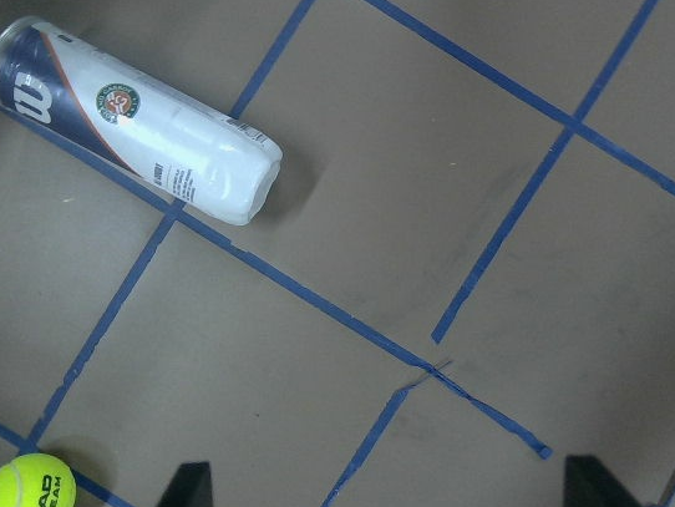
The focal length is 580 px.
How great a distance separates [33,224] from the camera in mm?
487

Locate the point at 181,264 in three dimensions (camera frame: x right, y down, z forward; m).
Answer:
(-0.131, 0.009, 0.486)

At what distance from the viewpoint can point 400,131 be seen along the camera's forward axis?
48.5 cm

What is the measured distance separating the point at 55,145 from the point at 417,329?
1.119 feet

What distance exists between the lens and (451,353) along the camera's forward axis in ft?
1.586

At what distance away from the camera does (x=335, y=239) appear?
485mm

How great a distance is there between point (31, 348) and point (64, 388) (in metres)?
0.043

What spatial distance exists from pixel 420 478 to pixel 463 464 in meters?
0.039

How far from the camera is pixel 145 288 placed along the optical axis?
1.595 ft

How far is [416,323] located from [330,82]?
0.700ft

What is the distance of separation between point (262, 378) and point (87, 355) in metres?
0.148

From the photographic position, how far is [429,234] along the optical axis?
484 mm

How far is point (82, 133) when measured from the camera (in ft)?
1.385

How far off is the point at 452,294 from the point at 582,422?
154 millimetres

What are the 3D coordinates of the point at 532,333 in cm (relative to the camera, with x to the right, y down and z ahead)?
(16.3, 6.7, 48.3)

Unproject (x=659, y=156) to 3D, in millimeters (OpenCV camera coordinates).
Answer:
(269, -81, 481)

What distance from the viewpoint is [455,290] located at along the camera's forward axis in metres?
0.483

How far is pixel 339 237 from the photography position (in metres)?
0.485
